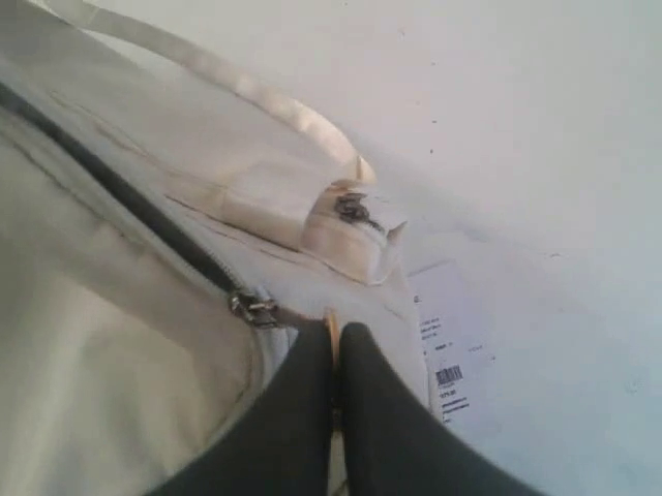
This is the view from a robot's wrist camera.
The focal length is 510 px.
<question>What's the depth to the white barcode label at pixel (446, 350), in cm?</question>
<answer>33.3</answer>
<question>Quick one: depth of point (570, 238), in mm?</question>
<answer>345</answer>
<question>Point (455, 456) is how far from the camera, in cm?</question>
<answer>6.7</answer>
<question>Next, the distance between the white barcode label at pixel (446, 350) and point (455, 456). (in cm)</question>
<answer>27.7</answer>
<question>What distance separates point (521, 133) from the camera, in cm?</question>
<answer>36.4</answer>
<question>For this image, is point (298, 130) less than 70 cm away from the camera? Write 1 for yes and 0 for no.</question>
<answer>1</answer>
